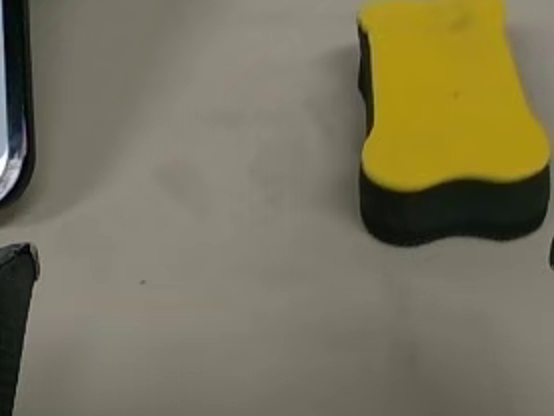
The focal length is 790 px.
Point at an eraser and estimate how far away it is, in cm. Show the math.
Pixel: (453, 117)
Opposite edges: (366, 123), (534, 112)
Span in the image = sqrt((534 - 366)^2 + (123 - 112)^2) = 168 px
Real span ≈ 3.3 cm
Depth = focal length * real span / span in the image = 790 * 3.3 / 168 = 15.5 cm
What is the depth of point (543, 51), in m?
0.189
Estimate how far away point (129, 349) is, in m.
0.160
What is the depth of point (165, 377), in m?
0.154
